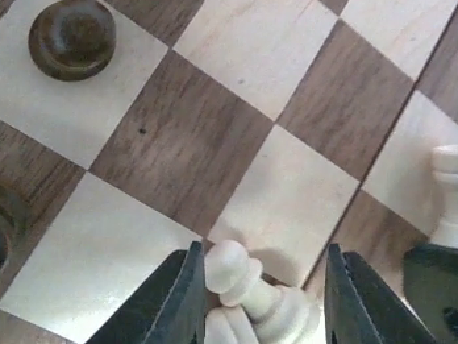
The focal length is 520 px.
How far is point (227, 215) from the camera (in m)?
0.116
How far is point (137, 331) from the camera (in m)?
0.062
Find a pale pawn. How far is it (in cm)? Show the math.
Position in the image: (283, 314)
Edge pixels: (210, 250), (303, 342)
Size in pixels = sqrt((303 - 210)^2 + (342 - 250)^2) = 131 px
Actual size ≈ 2.7 cm
Distance = focal length * actual size / size in pixels = 520 * 2.7 / 131 = 10.7 cm
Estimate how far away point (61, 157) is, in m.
0.102
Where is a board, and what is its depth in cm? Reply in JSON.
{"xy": [271, 103], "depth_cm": 12.0}
